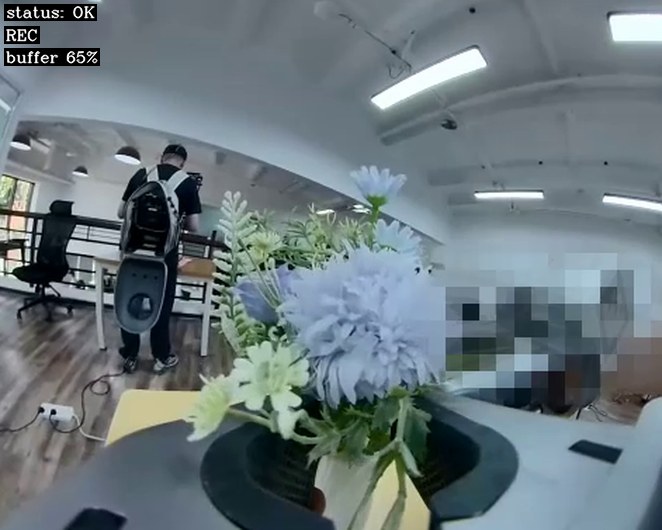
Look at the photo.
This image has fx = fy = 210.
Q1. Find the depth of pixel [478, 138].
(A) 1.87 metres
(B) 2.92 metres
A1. B

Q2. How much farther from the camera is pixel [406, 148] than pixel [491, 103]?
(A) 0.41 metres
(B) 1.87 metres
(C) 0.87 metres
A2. B

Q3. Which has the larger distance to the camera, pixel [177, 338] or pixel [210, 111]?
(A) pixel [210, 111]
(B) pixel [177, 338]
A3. A

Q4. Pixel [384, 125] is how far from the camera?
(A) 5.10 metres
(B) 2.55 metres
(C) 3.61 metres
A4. C

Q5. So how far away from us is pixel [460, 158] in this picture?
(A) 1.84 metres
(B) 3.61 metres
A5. B

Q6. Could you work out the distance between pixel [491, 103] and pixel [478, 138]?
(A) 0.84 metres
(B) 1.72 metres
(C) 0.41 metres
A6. A

